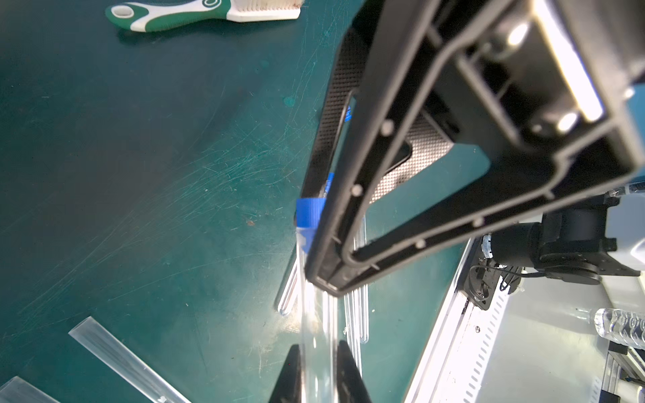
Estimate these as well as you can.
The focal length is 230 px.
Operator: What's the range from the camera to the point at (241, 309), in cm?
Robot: roughly 22.5 cm
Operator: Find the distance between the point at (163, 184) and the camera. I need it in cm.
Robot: roughly 20.6 cm
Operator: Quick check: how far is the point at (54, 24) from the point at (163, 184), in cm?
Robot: roughly 14.3 cm
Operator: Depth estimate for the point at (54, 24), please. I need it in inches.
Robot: roughly 7.3 in
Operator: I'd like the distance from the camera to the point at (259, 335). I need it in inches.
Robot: roughly 9.1 in
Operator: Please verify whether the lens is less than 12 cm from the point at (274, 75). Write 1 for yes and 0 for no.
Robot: 0
